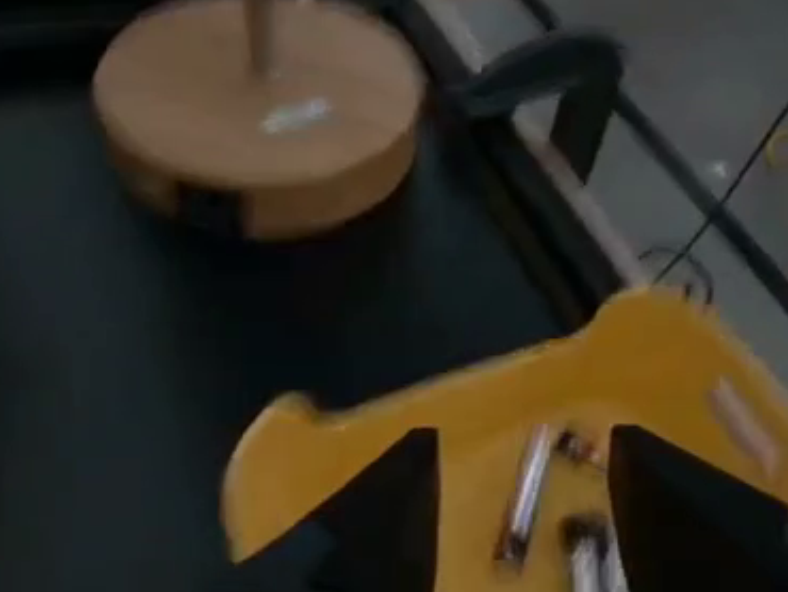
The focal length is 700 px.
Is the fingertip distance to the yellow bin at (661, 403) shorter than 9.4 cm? no
